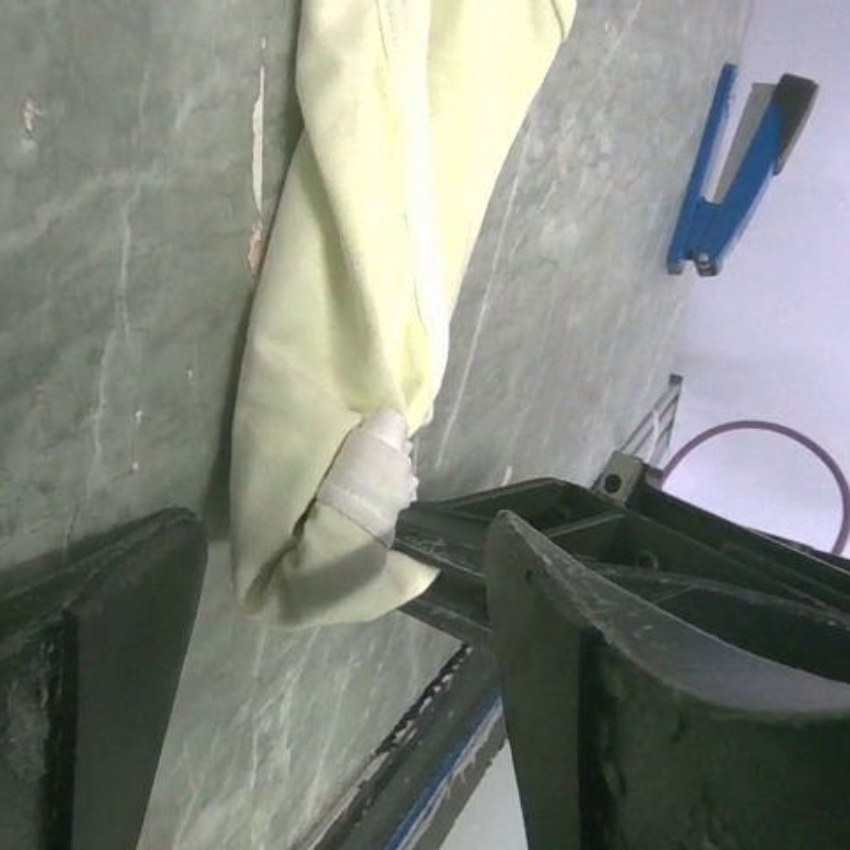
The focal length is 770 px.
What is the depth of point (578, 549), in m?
0.21
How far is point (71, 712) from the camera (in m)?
0.09
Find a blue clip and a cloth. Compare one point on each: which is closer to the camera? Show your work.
Blue clip: at (710, 220), depth ≈ 52.5 cm
Cloth: at (418, 69), depth ≈ 15.6 cm
Depths: 15.6 < 52.5
Closer: cloth
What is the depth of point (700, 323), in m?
0.72
